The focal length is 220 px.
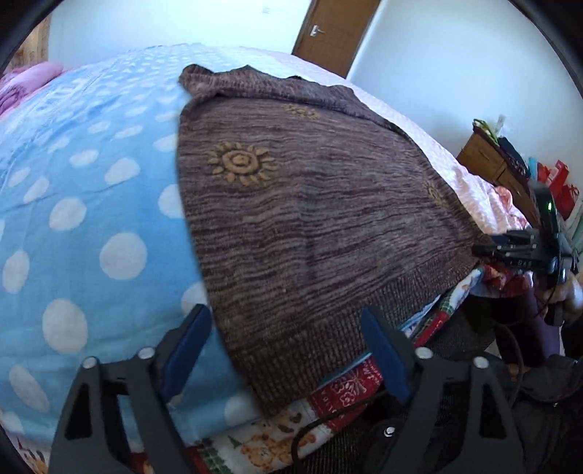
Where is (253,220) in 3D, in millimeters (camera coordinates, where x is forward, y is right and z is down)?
(142, -21, -19)

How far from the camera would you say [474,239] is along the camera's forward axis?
254mm

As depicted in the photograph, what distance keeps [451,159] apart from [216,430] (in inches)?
28.72

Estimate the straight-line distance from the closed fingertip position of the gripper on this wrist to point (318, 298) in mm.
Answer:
21

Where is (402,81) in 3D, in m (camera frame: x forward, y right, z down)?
(1.666, 1.278, -1.829)

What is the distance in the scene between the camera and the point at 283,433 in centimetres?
9.3

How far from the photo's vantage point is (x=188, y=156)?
153 mm

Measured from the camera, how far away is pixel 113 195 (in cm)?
11.8

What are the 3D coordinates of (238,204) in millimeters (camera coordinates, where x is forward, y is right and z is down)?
(145, -32, -30)

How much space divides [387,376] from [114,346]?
0.413 ft

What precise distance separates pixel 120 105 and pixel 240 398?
14.14 inches

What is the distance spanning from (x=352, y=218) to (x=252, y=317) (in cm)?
11.5

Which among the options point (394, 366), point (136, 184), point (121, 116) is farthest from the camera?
point (121, 116)

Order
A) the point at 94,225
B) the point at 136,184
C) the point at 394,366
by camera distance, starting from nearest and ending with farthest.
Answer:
1. the point at 394,366
2. the point at 94,225
3. the point at 136,184

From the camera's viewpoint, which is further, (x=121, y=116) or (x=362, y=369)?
(x=121, y=116)

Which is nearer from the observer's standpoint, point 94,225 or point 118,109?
point 94,225

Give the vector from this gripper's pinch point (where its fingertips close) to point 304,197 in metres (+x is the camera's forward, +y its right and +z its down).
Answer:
(0.035, 0.015, -0.074)

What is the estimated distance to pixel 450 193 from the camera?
0.937ft

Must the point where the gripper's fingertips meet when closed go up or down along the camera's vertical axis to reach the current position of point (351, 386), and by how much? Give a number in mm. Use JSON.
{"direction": "down", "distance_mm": 52}

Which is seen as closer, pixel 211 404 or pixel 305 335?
pixel 211 404

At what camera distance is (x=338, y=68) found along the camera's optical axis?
203.9cm

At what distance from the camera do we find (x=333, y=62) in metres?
1.960

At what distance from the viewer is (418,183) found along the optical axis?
26.1 centimetres

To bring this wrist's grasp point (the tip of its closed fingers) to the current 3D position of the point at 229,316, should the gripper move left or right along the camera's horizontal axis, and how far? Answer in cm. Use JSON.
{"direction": "left", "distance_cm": 2.9}

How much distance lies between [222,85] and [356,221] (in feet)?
0.930

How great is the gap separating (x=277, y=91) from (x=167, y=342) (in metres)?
0.344

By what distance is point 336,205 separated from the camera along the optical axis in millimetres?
177
